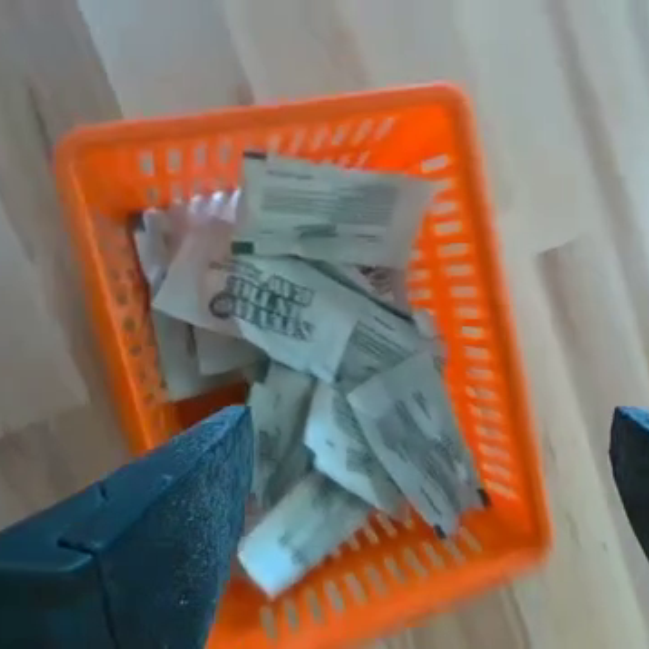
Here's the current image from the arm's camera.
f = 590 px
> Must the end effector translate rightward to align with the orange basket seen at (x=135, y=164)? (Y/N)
N
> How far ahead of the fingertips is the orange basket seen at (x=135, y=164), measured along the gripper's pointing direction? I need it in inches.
~2.6 inches
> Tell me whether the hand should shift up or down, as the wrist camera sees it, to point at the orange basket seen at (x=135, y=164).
Up
